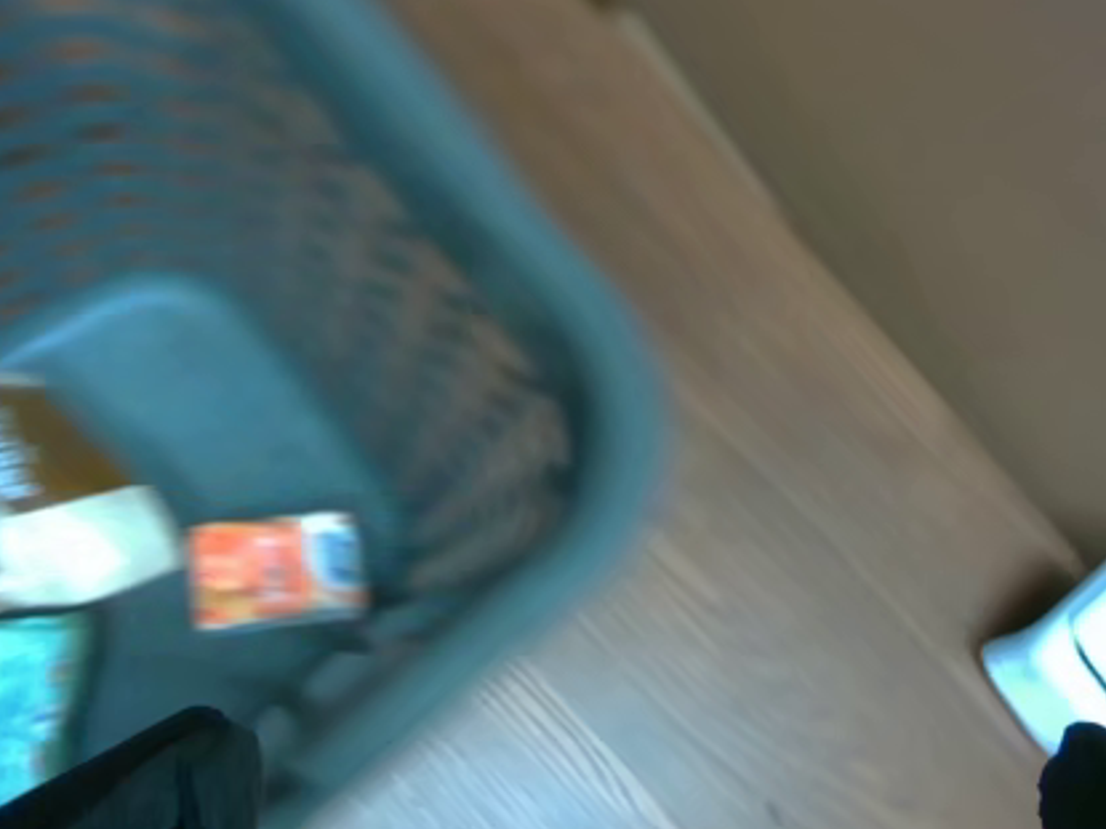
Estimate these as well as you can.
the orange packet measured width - 51 mm
